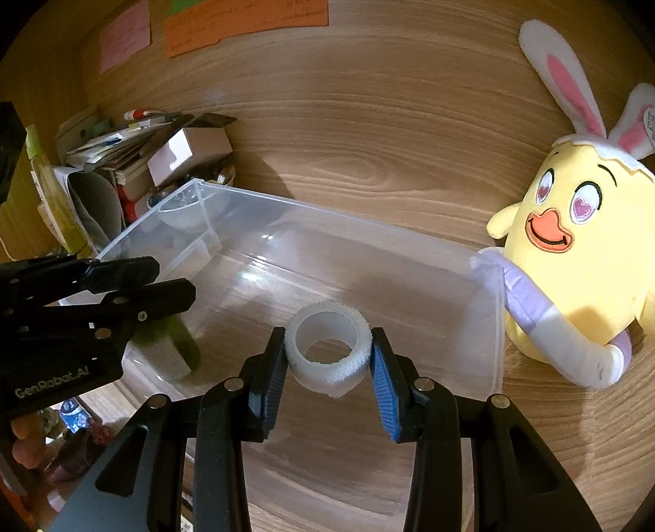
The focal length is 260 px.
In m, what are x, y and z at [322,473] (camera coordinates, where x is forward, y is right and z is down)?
(0.116, -0.003, 0.121)

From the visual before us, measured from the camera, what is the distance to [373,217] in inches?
11.04

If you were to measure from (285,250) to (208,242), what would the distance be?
0.282ft

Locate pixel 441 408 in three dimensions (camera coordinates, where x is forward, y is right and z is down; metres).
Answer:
(0.062, 0.033, 0.041)

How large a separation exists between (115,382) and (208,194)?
18.2cm

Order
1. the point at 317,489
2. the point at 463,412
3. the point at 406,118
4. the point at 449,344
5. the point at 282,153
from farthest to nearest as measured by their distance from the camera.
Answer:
the point at 282,153 > the point at 406,118 > the point at 449,344 > the point at 317,489 > the point at 463,412

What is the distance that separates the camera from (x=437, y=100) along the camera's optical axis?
0.582 ft

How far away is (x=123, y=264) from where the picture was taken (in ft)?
0.402

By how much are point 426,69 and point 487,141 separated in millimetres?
84

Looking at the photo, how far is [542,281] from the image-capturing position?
11.7 cm

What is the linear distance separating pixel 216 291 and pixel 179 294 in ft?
0.306

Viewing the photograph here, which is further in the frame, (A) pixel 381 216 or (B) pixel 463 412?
(A) pixel 381 216

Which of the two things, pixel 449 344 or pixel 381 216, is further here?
pixel 381 216

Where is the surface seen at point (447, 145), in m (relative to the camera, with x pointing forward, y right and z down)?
(0.203, 0.111, -0.112)

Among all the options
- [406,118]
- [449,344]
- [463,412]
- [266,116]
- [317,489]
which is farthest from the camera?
[266,116]

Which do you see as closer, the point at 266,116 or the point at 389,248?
the point at 389,248

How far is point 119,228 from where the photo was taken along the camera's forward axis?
0.240m

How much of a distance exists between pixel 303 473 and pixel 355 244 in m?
0.153

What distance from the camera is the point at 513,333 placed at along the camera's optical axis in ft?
0.479

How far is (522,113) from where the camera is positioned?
15.0cm

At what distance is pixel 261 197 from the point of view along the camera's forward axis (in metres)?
0.182

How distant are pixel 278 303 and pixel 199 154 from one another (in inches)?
6.51

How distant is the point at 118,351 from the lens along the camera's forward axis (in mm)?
87
